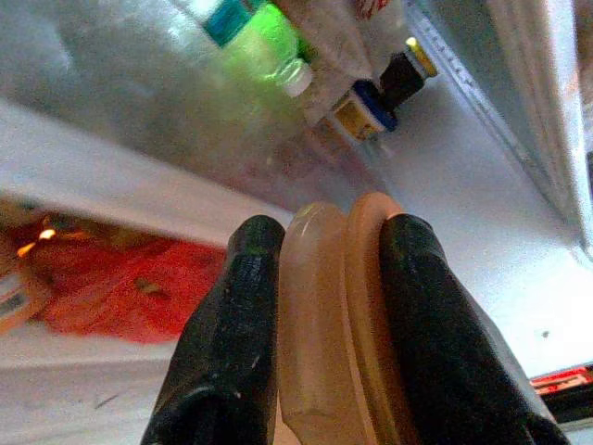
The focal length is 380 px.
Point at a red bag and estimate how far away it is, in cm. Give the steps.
Pixel: (139, 294)
Opposite edges: (126, 250), (126, 338)
Size in the image = 338 - 250 = 88 px
Real size ≈ 7.7 cm
Depth = focal length · real size / size in the image = 380 · 7.7 / 88 = 33.2 cm
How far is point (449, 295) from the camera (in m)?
0.064
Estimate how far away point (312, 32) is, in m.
0.317
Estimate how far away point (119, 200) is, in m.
0.148
